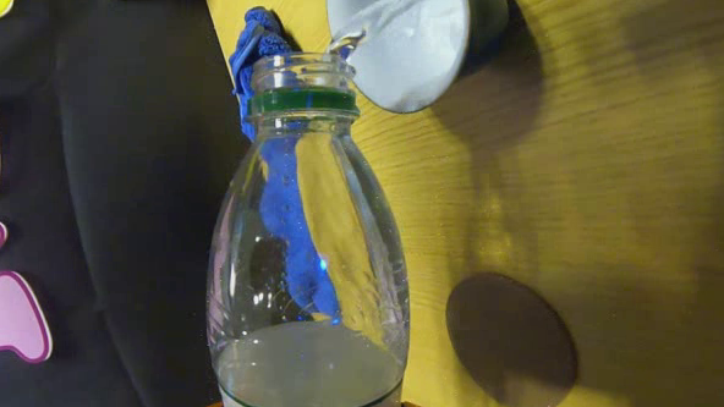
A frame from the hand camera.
Prompt: Length of the straight line joining the round dark coaster @ x=513, y=342 and the surface at x=347, y=351? Use centimeters.
Response: 12.8 cm

Prompt: Length of the straight line joining the surface at x=56, y=51 and the surface at x=519, y=197? Use centimeters.
Response: 57.1 cm

Prompt: Length of the straight line joining the blue towel @ x=253, y=42 and the surface at x=450, y=263? Use centimeters.
Response: 25.7 cm

Prompt: Length of the straight line joining the surface at x=608, y=80 and the surface at x=226, y=326? Use centimeters.
Response: 14.2 cm

Prompt: How far from the camera would you say the round dark coaster @ x=513, y=342 is? Use centimeters.
Response: 18.0 cm

Prompt: Find the depth of the blue towel @ x=253, y=42. Use centimeters.
Response: 30.6 cm

Prompt: Given the surface at x=450, y=263 and the surface at x=599, y=33, return the one closer to the camera.
Response: The surface at x=599, y=33

